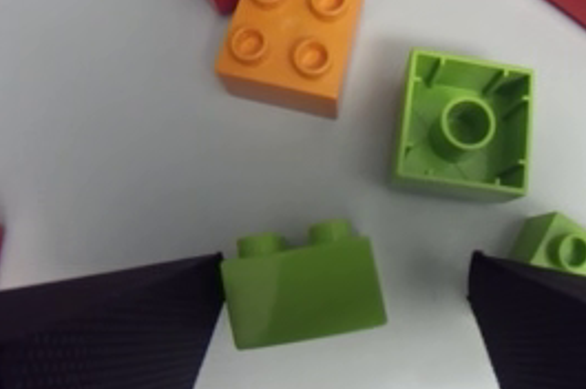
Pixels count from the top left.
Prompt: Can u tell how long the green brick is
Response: Around 3.1 centimeters.

